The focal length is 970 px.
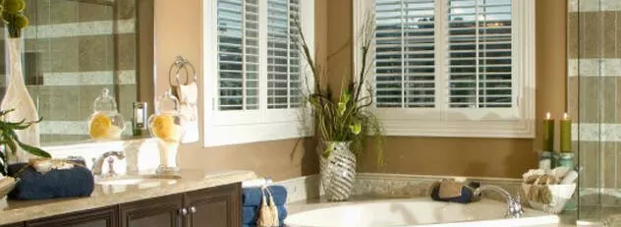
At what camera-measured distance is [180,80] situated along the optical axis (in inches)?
175

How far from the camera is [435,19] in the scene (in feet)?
18.5

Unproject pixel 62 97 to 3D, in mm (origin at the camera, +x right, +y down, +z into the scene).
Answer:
(-920, -59, 3657)

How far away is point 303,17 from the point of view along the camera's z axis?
18.3 feet

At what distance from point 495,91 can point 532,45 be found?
0.33 meters

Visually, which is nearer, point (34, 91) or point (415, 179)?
point (34, 91)

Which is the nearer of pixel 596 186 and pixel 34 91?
pixel 34 91

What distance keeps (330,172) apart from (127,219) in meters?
2.21

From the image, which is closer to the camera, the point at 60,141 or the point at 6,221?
the point at 6,221

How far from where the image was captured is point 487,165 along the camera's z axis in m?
5.56

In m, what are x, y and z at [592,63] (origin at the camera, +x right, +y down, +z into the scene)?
(1.49, -0.27, 5.10)

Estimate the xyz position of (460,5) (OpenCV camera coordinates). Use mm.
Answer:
(865, -624, 5572)

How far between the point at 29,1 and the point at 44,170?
0.73m

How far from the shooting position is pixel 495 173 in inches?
218

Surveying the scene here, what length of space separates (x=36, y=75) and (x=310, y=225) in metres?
1.86

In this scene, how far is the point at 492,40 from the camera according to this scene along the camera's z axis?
5498 mm

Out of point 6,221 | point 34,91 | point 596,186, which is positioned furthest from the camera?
point 596,186

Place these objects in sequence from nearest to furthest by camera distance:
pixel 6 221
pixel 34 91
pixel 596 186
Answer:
pixel 6 221 → pixel 34 91 → pixel 596 186

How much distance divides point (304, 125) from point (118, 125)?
6.25ft

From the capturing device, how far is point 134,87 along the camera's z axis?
161 inches

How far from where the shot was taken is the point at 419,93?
18.7ft

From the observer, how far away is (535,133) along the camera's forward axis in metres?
5.42

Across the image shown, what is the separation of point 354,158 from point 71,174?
2.61 m
